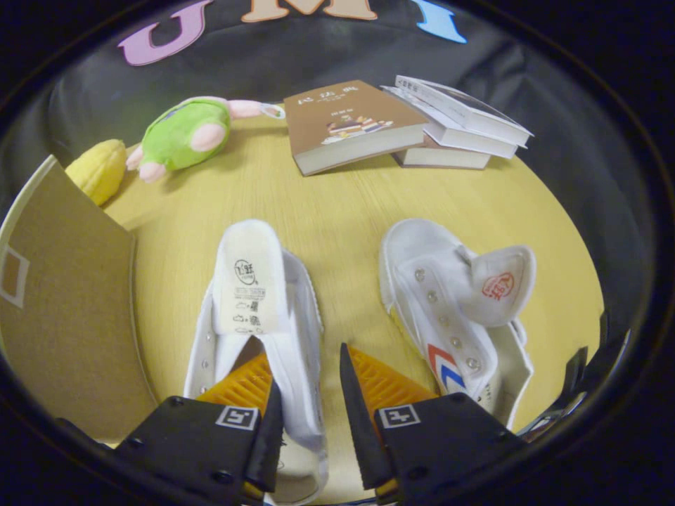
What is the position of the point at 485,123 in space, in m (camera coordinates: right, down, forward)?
(0.234, -0.231, 0.241)

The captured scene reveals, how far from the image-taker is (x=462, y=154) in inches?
11.32

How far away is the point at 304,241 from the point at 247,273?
0.386 feet

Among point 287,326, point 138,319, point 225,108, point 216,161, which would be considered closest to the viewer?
point 287,326

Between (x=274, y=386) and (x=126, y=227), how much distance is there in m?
0.32

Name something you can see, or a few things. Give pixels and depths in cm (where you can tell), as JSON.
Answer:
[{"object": "yellow toy", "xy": [99, 169]}, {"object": "plush toy", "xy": [184, 134], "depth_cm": 20.2}, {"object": "tabletop", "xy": [341, 210], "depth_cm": 24.8}, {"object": "cardboard box", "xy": [68, 308]}]

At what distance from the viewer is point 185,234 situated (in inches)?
8.66

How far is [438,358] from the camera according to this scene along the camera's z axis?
0.13 meters

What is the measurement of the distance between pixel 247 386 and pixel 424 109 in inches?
17.02

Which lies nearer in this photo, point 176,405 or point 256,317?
point 176,405

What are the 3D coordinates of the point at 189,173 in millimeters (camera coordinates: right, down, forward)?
(-219, -142, 275)

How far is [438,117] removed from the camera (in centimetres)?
26.6

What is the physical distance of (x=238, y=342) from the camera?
0.11 meters

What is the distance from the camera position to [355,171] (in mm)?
281

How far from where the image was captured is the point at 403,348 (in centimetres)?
17.6

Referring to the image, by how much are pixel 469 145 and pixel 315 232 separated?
0.29 metres

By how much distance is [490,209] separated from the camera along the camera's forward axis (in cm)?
26.9

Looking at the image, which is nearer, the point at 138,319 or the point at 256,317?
the point at 256,317
